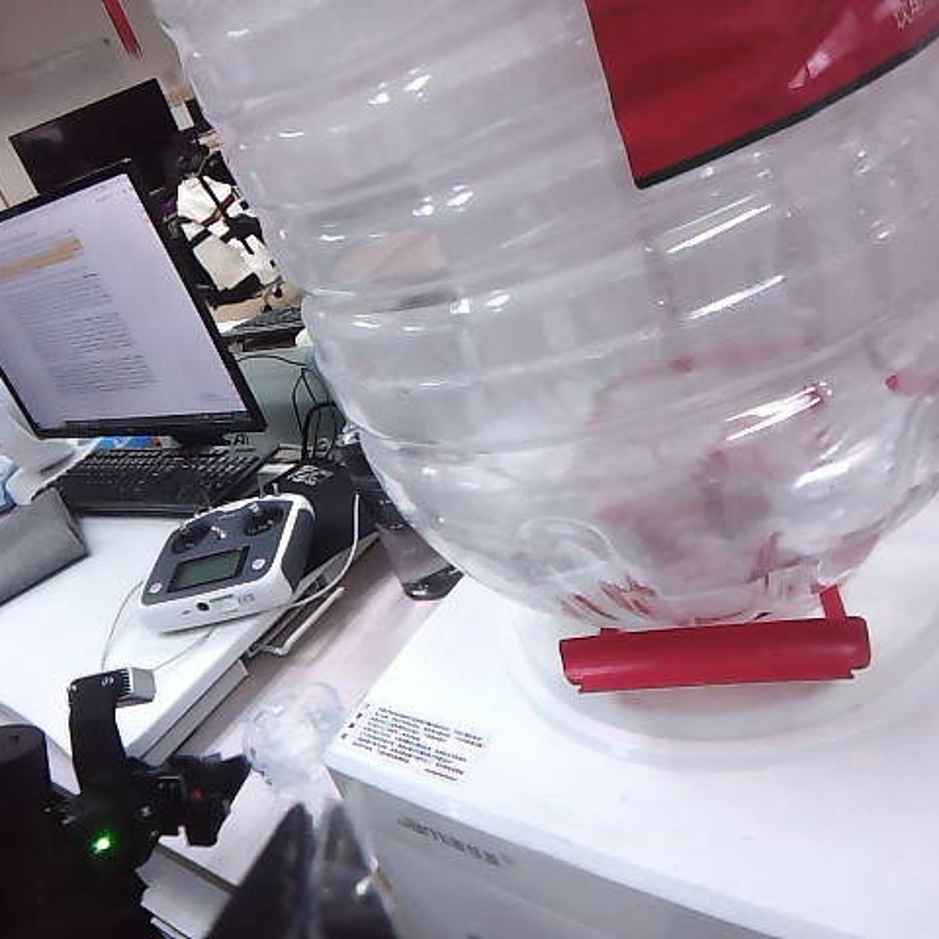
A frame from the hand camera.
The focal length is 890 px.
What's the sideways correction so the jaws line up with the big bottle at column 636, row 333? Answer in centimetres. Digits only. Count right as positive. 7.3
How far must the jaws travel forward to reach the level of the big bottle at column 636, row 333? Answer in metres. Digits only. 0.169
